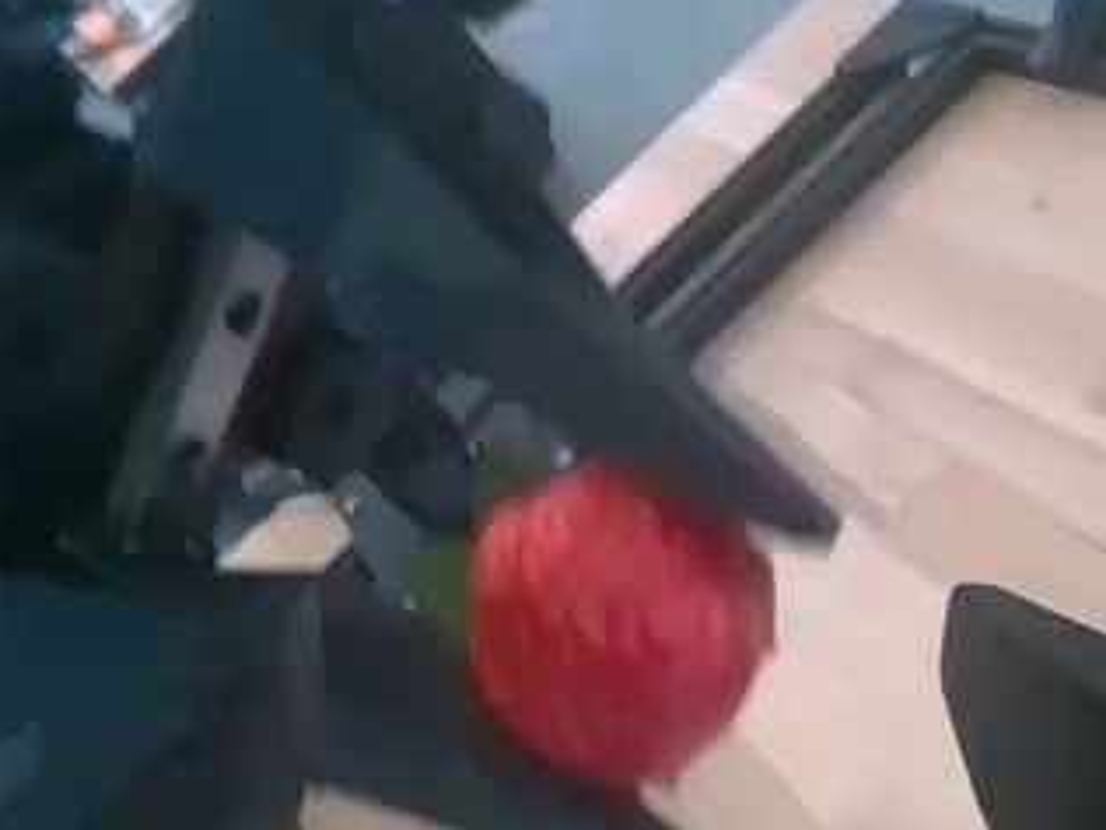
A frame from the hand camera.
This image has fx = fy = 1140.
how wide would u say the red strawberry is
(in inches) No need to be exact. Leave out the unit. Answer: 1
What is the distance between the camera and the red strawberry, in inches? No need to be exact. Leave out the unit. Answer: 4
